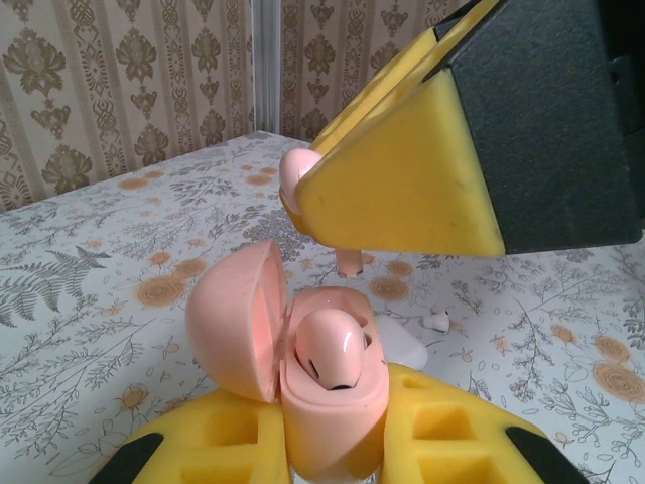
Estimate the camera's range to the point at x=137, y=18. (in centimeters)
55.8 centimeters or so.
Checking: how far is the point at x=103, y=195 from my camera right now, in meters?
About 0.530 meters from the camera.
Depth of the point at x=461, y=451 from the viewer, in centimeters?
Roughly 6.2 centimeters from the viewpoint.
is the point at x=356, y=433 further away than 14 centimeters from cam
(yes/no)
No.
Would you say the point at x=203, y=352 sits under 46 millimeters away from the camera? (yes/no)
No.
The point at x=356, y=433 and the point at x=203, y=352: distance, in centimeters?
roughly 3.1 centimeters
